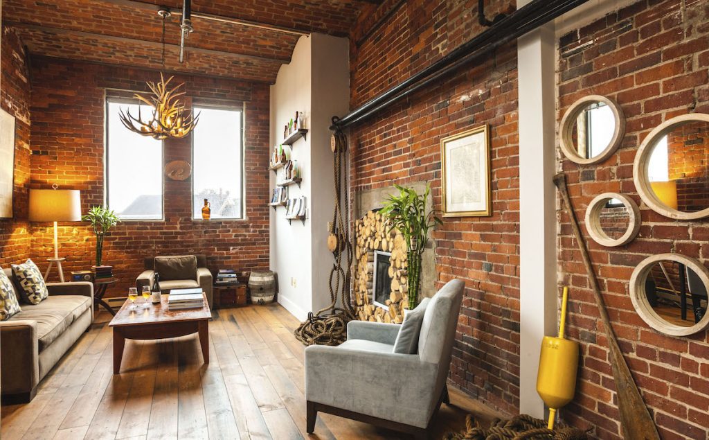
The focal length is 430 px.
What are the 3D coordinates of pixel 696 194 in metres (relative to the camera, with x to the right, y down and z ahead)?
(1.45, -0.11, 1.81)

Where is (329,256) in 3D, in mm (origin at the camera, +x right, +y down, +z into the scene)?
(-299, 426, 5059)

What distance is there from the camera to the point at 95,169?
6.11m

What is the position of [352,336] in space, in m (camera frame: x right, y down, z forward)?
(-0.02, 0.85, 3.12)

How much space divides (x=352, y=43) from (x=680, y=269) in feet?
13.8

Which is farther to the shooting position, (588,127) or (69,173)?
(69,173)

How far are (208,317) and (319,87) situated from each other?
111 inches

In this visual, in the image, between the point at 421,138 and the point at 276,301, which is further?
the point at 276,301

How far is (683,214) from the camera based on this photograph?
179 cm

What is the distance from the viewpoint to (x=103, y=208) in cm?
609

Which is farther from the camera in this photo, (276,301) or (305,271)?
(276,301)

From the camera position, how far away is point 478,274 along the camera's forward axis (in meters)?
2.99

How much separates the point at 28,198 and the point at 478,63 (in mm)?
5918

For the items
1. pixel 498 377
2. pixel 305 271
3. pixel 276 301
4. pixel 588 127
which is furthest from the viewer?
pixel 276 301

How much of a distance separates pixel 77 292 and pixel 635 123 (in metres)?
5.38

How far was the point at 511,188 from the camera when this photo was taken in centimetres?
268

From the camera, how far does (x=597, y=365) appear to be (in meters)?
2.20

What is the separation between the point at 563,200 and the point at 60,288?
200 inches

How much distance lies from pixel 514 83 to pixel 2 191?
18.1 feet

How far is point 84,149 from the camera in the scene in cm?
607

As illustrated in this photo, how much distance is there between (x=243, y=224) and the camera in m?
6.85

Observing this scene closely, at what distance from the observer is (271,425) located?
2.66 meters

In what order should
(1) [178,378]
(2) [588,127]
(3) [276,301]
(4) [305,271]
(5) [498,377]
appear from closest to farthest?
(2) [588,127] < (5) [498,377] < (1) [178,378] < (4) [305,271] < (3) [276,301]
